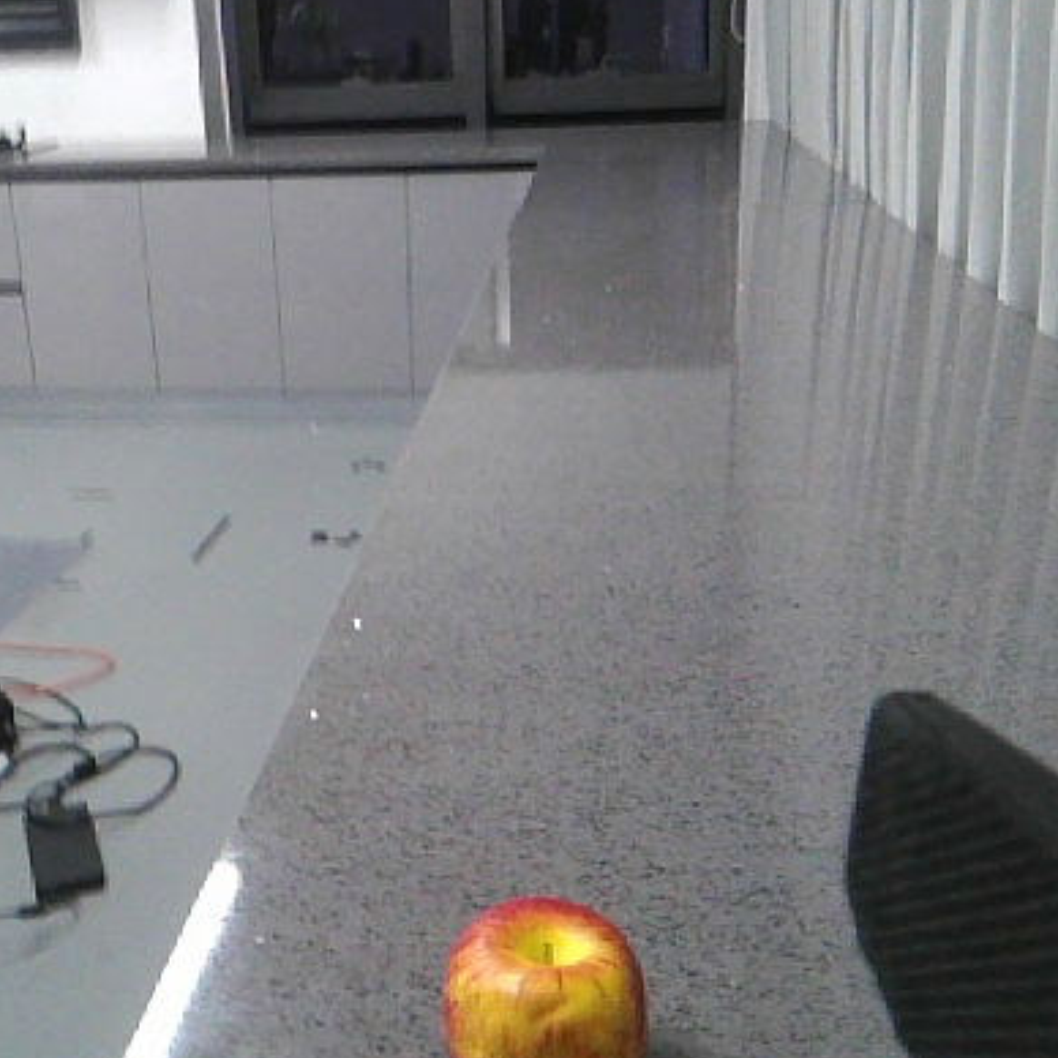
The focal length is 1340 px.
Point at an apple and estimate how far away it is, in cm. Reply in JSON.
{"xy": [543, 985], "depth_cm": 46.7}
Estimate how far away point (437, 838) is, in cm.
65.9
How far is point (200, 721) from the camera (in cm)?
247.8
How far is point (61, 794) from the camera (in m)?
2.258
